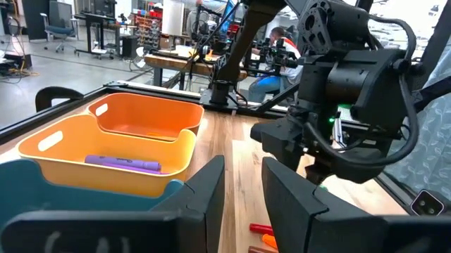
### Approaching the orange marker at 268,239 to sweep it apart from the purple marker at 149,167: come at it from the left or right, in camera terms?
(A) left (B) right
A

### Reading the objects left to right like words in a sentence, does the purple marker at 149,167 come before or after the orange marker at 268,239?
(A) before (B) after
A

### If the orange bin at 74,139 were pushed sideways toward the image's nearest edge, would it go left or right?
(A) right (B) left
B

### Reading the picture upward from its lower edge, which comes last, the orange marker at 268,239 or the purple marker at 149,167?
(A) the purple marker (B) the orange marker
A

